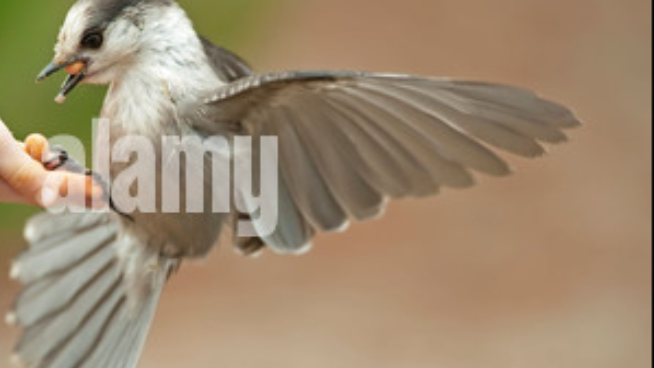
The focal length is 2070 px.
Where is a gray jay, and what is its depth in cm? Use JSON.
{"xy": [307, 169], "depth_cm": 81.1}
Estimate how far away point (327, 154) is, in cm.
80.8
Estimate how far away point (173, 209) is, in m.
0.821
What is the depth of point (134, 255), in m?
0.860
